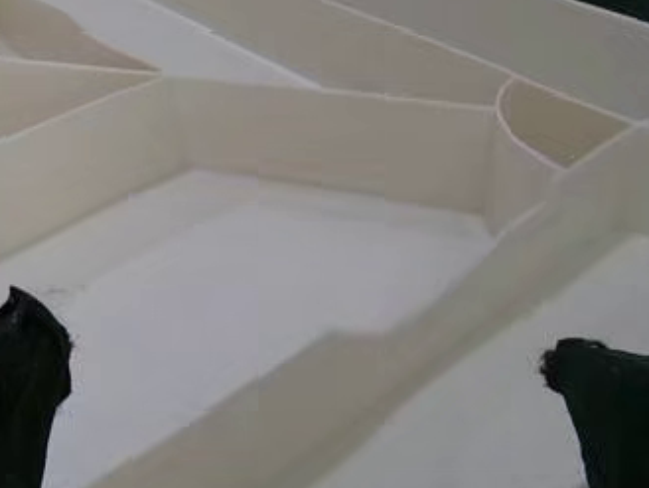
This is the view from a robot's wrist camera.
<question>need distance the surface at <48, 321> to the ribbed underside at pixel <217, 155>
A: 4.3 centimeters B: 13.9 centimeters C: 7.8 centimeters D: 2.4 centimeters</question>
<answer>B: 13.9 centimeters</answer>
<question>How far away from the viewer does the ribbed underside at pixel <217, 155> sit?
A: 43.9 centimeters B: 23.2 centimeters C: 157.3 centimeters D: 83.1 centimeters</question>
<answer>B: 23.2 centimeters</answer>
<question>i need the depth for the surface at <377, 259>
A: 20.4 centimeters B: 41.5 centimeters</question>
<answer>A: 20.4 centimeters</answer>
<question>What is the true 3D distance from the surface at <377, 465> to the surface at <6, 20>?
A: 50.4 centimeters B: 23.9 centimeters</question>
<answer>B: 23.9 centimeters</answer>
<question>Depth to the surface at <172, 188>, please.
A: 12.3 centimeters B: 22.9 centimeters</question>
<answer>B: 22.9 centimeters</answer>
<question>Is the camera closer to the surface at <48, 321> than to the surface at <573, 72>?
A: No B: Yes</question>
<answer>B: Yes</answer>
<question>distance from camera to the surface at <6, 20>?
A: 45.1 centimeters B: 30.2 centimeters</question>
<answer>B: 30.2 centimeters</answer>
